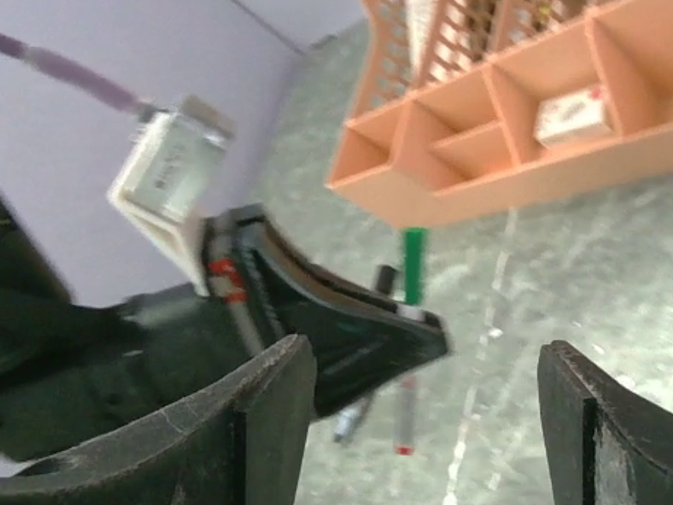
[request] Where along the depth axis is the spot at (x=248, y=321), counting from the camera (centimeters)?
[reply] Around 27.8 centimeters.
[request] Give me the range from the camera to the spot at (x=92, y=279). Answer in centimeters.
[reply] Around 81.8 centimeters.
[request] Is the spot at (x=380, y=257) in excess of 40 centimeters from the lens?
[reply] Yep.
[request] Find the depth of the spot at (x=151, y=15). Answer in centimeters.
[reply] Around 89.8 centimeters.
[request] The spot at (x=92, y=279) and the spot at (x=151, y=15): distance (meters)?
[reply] Around 0.357 meters.
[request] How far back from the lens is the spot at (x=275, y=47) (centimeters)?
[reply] Around 100.0 centimeters.
